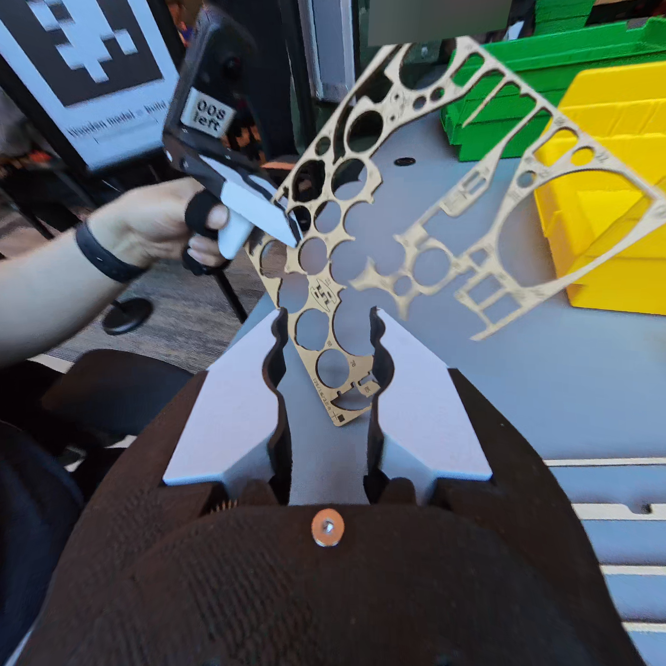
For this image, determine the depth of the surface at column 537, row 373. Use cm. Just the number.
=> 18.7
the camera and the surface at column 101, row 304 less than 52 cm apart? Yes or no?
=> Yes
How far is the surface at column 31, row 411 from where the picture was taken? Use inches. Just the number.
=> 13.5
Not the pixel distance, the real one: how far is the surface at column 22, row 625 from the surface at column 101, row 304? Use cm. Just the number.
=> 25.5
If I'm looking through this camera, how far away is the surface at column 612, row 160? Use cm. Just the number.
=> 10.6
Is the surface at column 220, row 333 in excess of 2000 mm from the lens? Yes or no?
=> No
